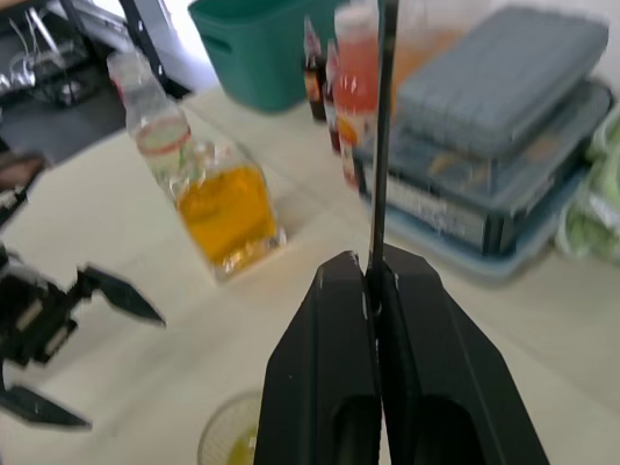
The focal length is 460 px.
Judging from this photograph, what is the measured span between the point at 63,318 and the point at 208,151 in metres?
0.189

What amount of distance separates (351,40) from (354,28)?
11mm

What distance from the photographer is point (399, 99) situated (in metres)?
0.433

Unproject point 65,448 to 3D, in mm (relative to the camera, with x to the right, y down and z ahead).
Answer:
(-203, 179, 379)

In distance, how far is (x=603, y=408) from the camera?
330mm

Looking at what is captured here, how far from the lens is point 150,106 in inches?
18.18

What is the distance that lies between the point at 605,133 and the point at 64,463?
1.841ft

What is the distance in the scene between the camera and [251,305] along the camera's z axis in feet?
1.495

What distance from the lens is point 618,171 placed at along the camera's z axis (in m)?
0.375

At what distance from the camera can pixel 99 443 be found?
37.7cm

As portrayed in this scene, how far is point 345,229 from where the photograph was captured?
50.6 cm

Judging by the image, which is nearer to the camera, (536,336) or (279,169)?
(536,336)

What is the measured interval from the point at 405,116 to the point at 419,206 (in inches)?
3.53

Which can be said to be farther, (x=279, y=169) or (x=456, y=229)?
(x=279, y=169)

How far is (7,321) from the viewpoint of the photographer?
28.4 cm

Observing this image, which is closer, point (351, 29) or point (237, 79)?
point (351, 29)

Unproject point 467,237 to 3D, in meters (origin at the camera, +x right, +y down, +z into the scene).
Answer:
(0.141, 0.004, 0.403)

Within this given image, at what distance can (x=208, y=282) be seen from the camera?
0.484 metres

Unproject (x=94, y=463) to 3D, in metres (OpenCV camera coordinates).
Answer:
(-0.174, 0.186, 0.368)

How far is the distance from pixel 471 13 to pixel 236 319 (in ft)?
1.409

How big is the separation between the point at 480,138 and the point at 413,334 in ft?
1.169
